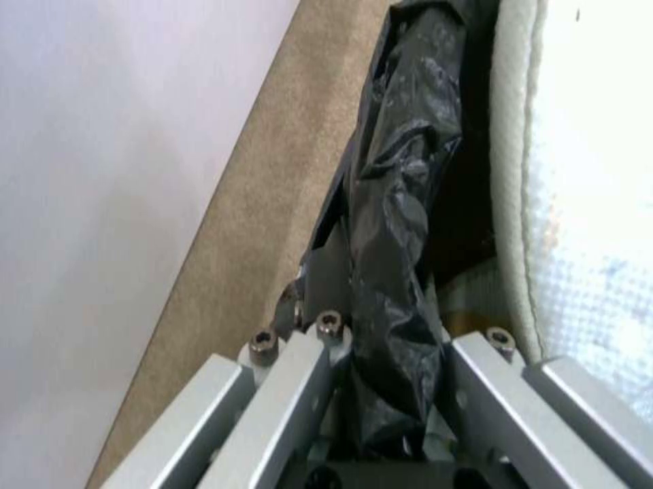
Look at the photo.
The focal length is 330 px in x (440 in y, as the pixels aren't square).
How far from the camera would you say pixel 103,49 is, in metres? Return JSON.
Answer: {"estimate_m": 0.265}
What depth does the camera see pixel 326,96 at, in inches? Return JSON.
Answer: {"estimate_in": 27.2}
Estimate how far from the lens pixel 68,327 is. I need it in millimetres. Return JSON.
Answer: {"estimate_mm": 304}
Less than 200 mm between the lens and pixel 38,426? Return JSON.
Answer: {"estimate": false}
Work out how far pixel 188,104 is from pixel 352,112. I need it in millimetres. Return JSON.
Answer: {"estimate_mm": 361}
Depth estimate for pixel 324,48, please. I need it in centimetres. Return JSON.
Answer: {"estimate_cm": 75.1}
